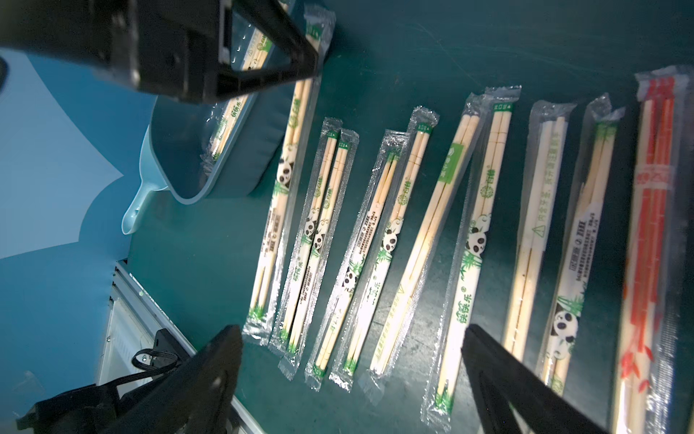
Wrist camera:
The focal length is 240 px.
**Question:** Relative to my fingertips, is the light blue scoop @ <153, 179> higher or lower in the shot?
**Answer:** higher

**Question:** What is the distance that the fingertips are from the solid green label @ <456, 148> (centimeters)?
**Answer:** approximately 14.8 cm

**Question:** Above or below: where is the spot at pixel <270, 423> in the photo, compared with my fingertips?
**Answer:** below

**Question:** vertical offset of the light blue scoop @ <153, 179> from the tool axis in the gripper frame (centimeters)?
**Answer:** 4.3 cm down

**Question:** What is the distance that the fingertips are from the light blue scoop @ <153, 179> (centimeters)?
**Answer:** approximately 42.2 cm

